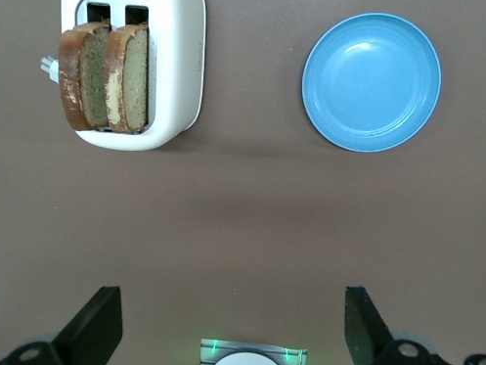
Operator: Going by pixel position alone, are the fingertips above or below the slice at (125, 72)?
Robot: The fingertips appear below the slice at (125, 72) in the image.
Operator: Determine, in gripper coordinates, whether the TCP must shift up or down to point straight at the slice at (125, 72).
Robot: It's up.
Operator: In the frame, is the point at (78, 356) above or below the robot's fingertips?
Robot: The point at (78, 356) appears below the robot's fingertips in the frame.
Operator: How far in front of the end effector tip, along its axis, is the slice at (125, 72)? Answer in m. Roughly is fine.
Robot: About 0.20 m along the axis.
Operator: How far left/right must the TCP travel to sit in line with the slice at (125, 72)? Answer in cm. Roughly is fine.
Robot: Roughly 12 cm left for the slice at (125, 72).
